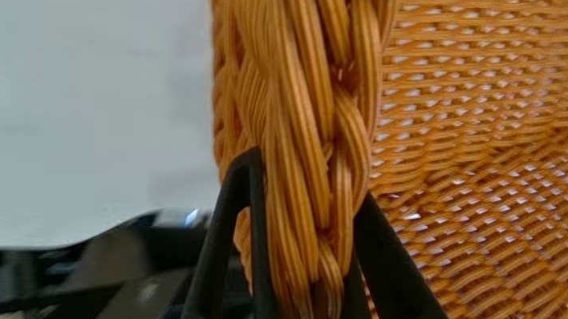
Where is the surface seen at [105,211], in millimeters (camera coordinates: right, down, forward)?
(-92, 27, 259)

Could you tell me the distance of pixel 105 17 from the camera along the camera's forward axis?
221mm

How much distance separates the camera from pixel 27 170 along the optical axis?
22.6 cm

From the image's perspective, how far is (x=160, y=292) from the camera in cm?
33.3

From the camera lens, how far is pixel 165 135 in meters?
0.263

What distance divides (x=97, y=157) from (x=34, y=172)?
0.029 metres

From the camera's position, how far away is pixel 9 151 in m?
0.218

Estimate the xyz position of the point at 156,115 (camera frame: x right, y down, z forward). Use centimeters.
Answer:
(-6.4, -2.2, 25.5)

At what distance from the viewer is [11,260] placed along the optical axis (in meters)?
0.266

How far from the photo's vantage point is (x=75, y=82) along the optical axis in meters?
0.223

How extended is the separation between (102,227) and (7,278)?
0.218ft

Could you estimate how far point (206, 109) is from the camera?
0.272 meters

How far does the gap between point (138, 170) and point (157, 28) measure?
0.236ft

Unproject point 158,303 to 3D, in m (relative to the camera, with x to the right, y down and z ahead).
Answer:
(-0.082, 0.094, 0.328)

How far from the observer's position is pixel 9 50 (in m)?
0.202
